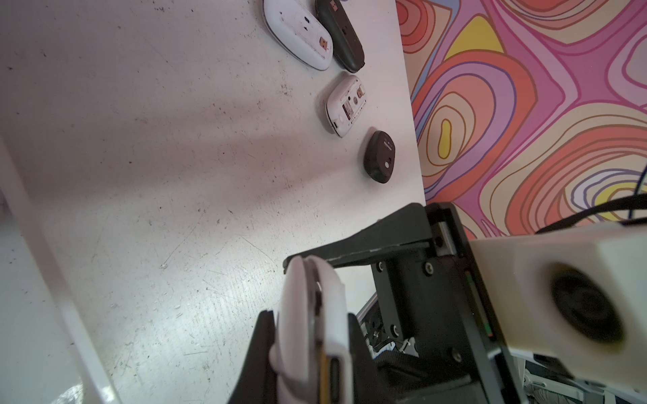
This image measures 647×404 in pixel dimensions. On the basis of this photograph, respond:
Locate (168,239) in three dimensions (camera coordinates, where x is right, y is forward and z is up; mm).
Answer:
(-135, 195, -33)

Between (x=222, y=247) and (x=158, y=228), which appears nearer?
(x=158, y=228)

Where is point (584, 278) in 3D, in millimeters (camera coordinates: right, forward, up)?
(93, 81, -27)

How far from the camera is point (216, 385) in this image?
21.9 centimetres

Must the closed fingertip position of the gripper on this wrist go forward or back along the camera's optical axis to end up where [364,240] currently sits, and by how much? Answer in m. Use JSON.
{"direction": "forward", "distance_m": 0.038}

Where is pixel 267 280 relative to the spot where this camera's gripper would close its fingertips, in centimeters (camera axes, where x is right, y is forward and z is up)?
(-6.7, 16.6, -3.9)

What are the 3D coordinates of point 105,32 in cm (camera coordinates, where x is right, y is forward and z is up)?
(-16.6, 17.1, 11.8)

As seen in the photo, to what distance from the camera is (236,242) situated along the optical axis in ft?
0.776

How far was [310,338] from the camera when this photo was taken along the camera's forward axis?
0.069m

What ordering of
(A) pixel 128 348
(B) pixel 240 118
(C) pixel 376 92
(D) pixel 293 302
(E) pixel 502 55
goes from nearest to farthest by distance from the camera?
(D) pixel 293 302, (A) pixel 128 348, (B) pixel 240 118, (C) pixel 376 92, (E) pixel 502 55

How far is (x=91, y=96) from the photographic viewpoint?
0.164 m

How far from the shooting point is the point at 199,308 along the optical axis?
0.211 meters

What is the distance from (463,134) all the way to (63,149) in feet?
2.207

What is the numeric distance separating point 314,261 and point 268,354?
3.2cm

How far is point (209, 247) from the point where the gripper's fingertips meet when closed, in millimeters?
166

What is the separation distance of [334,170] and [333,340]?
29.3 cm

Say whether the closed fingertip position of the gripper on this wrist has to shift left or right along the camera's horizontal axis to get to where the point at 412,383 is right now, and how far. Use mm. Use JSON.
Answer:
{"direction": "right", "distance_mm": 44}

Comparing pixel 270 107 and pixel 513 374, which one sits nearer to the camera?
pixel 513 374

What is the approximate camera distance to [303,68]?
0.311m

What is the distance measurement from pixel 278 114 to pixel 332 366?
26.4cm

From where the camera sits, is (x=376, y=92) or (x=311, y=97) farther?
(x=376, y=92)

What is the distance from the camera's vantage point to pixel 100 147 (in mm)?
167

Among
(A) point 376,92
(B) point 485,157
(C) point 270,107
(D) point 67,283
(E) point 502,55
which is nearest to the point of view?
(D) point 67,283

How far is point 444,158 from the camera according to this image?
1.989ft

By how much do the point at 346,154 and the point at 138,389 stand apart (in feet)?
1.110

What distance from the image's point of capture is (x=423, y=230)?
0.129 metres
